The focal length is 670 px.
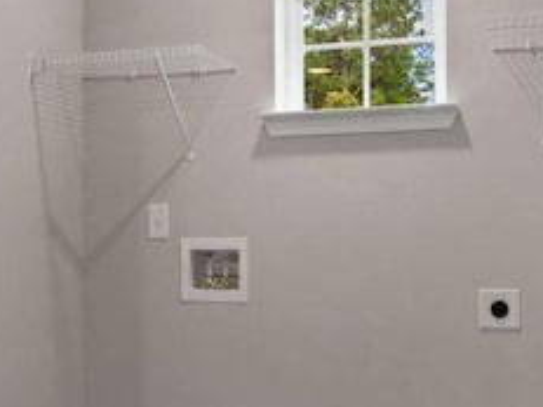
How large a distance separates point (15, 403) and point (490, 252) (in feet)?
5.50

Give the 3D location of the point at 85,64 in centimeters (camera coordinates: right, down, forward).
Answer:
(-68, -51, 259)

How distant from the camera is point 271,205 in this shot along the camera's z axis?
7.87ft

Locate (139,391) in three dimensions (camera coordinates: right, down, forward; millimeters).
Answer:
(-494, 723, 2546)

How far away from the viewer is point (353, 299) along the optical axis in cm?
229

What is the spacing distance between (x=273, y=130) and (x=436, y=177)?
595 mm

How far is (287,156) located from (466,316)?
32.7 inches

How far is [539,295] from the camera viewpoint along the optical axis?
6.86ft

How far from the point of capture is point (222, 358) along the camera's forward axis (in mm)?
2436

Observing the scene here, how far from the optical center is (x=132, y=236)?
102 inches

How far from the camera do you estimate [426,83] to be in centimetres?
233

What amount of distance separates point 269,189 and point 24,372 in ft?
3.47

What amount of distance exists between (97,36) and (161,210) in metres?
0.73

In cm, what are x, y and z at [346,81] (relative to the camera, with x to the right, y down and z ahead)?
(28, -44, 244)

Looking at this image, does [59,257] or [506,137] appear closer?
[506,137]

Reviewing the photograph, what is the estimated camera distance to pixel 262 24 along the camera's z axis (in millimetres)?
2456

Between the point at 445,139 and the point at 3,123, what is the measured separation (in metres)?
1.47

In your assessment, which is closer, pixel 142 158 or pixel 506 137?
pixel 506 137

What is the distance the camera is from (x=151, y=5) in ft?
8.60

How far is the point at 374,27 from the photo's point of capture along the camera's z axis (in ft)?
7.93
